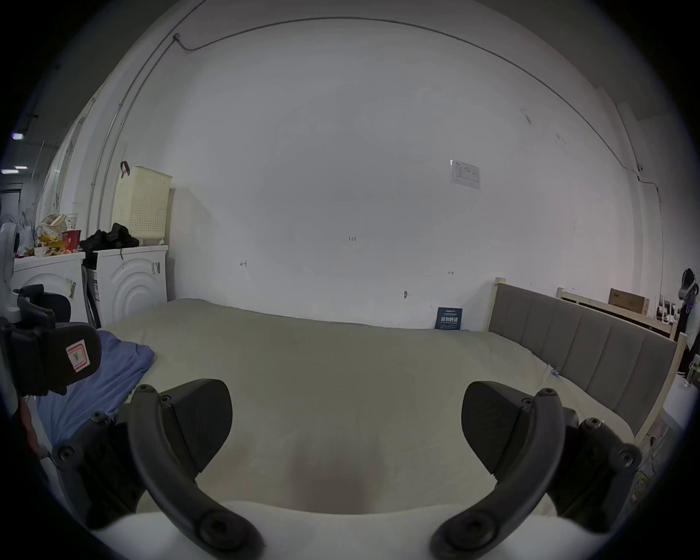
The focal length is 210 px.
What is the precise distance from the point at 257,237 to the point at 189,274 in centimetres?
61.6

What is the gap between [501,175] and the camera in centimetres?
105.1

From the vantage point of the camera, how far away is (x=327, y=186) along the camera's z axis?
1087mm

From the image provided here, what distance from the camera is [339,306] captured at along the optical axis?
3.855 ft

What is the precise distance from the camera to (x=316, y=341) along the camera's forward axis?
84.7cm

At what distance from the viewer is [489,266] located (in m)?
1.133

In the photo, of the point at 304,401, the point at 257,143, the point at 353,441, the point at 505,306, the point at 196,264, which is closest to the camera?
the point at 353,441

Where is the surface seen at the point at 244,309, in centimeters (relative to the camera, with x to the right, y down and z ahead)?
(-66.3, 18.1, 118.5)

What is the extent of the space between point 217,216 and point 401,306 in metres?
1.282

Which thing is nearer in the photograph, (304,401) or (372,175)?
(304,401)

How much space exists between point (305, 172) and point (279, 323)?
84.7 cm

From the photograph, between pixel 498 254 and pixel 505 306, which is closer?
pixel 505 306

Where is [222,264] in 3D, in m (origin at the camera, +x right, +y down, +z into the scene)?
(-0.803, -0.103, 1.149)

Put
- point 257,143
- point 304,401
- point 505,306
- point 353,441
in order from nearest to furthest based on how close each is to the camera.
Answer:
point 353,441, point 304,401, point 505,306, point 257,143

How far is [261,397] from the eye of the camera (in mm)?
449

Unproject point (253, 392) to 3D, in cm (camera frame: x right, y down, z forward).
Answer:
(-25.5, 29.7, 45.8)

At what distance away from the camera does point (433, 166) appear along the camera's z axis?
41.74 inches

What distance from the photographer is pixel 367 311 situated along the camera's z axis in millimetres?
1179

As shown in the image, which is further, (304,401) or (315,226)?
(315,226)

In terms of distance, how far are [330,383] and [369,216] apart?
0.871 metres

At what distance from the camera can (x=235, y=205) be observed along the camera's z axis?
1099mm

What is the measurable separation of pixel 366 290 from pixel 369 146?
33.34 inches

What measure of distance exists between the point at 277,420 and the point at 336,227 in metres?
0.959
